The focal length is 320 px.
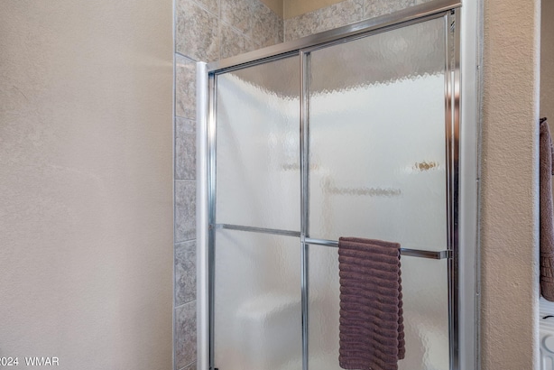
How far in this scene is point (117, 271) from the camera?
1183 mm

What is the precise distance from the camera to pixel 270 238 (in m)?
1.39

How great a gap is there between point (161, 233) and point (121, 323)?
0.37 m

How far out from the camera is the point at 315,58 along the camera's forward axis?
49.0 inches

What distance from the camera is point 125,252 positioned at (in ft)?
3.97

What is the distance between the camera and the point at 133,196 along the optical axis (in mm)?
1231

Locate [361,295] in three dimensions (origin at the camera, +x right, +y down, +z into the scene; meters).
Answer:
(0.29, 0.38, 1.08)

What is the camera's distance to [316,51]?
124cm

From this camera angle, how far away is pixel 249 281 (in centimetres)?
145

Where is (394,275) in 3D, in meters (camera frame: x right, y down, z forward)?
(0.38, 0.29, 1.02)

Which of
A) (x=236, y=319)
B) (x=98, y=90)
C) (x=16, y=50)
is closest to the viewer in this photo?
(x=16, y=50)

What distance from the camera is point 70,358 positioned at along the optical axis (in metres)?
1.05

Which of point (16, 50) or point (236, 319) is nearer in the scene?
point (16, 50)

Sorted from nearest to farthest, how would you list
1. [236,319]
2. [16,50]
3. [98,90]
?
[16,50], [98,90], [236,319]

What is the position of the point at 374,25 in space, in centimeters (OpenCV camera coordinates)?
(34, -55, 109)

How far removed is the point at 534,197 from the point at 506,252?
0.17 metres

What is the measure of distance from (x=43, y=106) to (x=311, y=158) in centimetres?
91

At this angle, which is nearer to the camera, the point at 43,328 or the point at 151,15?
the point at 43,328

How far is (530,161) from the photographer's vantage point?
0.90m

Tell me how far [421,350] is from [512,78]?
89 cm

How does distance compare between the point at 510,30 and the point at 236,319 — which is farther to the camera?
the point at 236,319

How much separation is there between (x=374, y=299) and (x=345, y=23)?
165cm

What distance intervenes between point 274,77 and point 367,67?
0.41 meters
